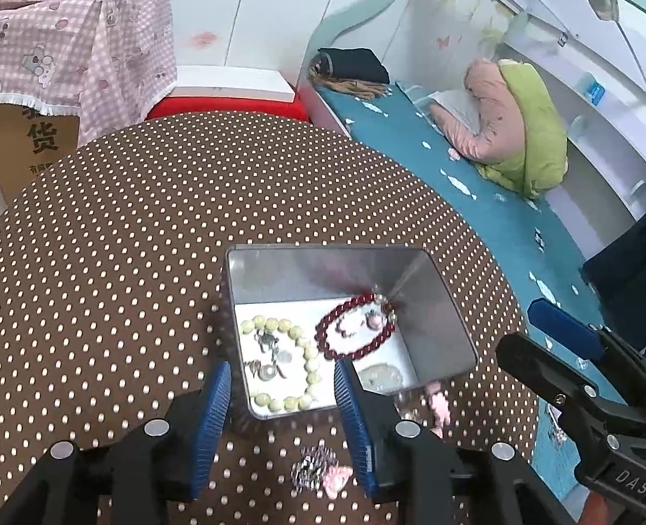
Is the camera closer to the point at pixel x=318, y=468 than to the polka-dot round table at pixel x=124, y=248? -> Yes
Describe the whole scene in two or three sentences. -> Black gripper jaws with blue pads reach over a round table covered in a brown cloth with pale dots, where a metal tin holds beaded jewellery. Behind the table is a bed with a blue patterned sheet and folded bedding, next to white shelves. A pink checked cloth hangs at the upper left over a cardboard box.
Is the metal tin at pixel x=315, y=269 or the spot at pixel x=509, y=115 the nearer one? Use a full sentence. -> From the camera's viewpoint, the closer of the metal tin at pixel x=315, y=269 and the spot at pixel x=509, y=115 is the metal tin at pixel x=315, y=269.
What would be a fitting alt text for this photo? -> Robot grippers hover near a metal tin of beaded bracelets on a dotted tablecloth in a bedroom.
distance camera the pink checked cloth at pixel x=71, y=52
Use a full sentence. -> The pink checked cloth at pixel x=71, y=52 sits 0.477 m from the camera.
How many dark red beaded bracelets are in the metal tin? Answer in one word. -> One
